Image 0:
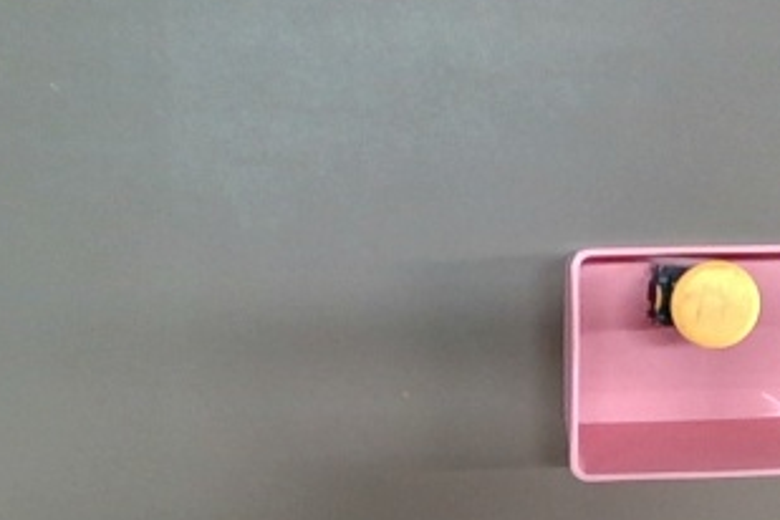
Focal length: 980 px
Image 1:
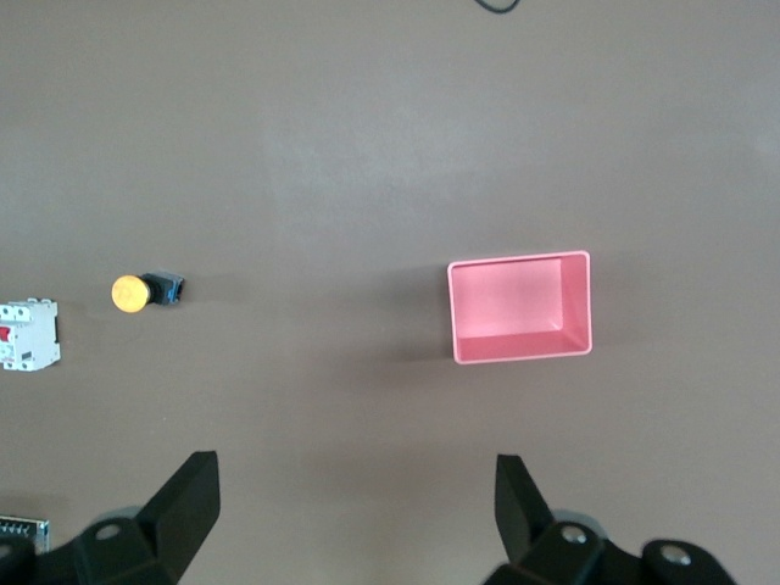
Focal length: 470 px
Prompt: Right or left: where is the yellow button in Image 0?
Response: right

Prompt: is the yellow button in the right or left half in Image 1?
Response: left

